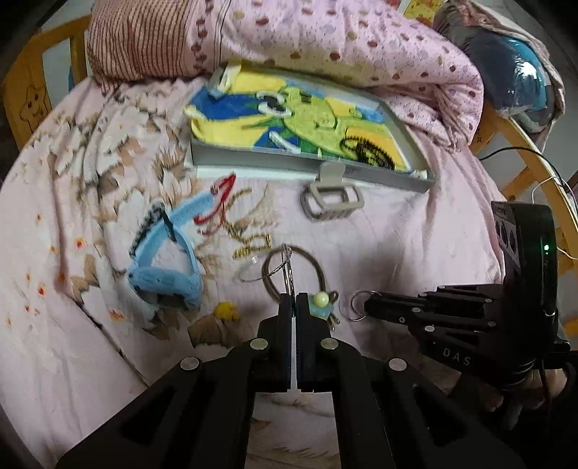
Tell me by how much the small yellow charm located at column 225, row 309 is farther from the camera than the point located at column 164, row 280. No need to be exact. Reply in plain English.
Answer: From the viewpoint, the small yellow charm located at column 225, row 309 is farther than the point located at column 164, row 280 by approximately 3 cm.
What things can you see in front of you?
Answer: I see a tray with a colourful base, several small bands and accessories, a white clip, a floral sheet and a pink quilt.
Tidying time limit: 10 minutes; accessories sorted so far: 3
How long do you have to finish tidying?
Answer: I have 10 minutes to finish tidying.
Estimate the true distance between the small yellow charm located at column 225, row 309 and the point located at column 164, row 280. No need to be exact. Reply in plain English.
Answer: The small yellow charm located at column 225, row 309 and the point located at column 164, row 280 are 5 cm apart.
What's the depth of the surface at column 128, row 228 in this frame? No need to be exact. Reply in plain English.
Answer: The camera sees the surface at column 128, row 228 at a depth of 16 cm.
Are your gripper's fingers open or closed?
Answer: Closed, or nearly so
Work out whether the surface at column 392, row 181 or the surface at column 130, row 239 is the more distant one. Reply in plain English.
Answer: Of the two, the surface at column 392, row 181 and the surface at column 130, row 239, the farther is the surface at column 392, row 181.
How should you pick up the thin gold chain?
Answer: Pinch it gently and avoid tangling it
